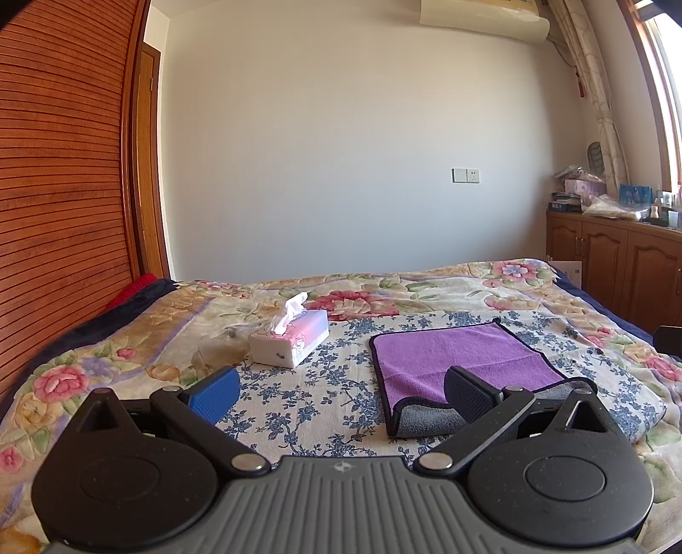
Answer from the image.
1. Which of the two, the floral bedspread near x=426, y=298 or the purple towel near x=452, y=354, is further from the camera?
The floral bedspread
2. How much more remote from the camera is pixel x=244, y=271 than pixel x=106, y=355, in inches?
~55.1 inches
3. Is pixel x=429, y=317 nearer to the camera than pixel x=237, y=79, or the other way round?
Pixel x=429, y=317
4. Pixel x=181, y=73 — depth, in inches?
~60.2 inches
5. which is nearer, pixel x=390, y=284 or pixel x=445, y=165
Pixel x=390, y=284
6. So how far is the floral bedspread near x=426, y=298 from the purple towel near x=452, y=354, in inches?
~16.3 inches
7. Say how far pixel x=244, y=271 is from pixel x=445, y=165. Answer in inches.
~54.4 inches
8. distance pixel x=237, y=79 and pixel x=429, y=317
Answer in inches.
~72.6 inches
